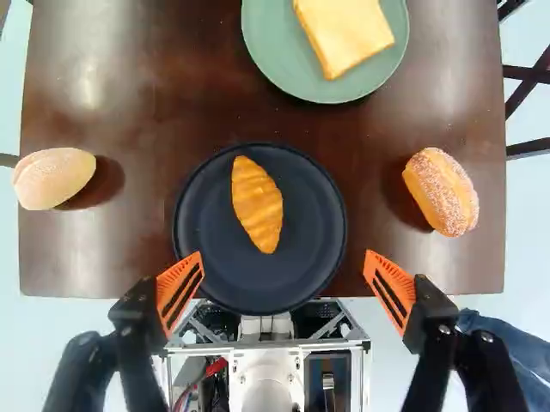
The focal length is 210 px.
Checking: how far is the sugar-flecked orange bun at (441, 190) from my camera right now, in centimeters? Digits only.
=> 27.8
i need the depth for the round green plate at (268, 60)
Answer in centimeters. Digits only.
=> 31.1
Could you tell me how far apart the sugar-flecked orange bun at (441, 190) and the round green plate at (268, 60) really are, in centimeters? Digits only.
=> 31.4
